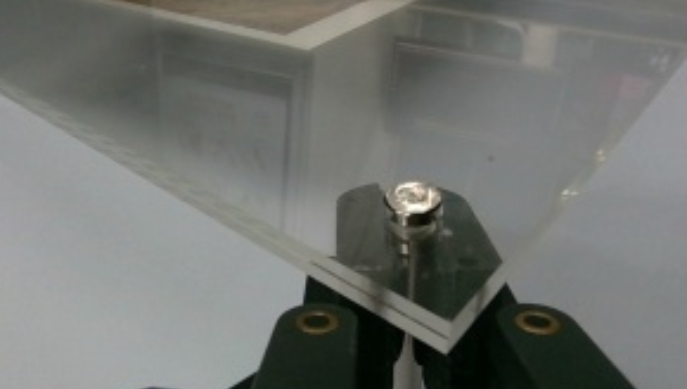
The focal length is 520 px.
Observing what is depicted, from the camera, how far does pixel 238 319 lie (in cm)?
14.4

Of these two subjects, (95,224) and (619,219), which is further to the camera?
(95,224)

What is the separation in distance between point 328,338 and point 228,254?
0.099m

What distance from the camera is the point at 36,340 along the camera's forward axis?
0.154 m

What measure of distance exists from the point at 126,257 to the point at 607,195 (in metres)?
0.150

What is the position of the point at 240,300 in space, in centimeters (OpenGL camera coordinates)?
(-3.0, -3.1, -14.8)

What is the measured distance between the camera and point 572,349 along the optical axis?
0.210 feet

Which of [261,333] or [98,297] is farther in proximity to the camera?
[98,297]

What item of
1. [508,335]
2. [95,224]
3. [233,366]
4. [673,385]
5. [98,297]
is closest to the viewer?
[508,335]

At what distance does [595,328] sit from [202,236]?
0.390 feet

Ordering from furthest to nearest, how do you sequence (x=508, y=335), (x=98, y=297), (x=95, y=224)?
1. (x=95, y=224)
2. (x=98, y=297)
3. (x=508, y=335)

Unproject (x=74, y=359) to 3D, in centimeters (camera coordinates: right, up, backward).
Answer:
(-7.7, -4.7, -14.6)

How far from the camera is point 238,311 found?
145mm

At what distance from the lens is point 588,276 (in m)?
0.129

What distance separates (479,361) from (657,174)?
10.3 cm

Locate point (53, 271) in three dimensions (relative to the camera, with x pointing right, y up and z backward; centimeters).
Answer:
(-9.7, -2.6, -17.3)

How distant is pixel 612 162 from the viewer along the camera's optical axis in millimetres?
153

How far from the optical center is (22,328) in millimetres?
158

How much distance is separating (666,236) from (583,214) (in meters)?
0.021

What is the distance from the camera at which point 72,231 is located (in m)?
0.186

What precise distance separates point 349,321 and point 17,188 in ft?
0.635

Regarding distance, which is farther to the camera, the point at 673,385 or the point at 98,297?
the point at 98,297

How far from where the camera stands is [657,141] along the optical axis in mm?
155
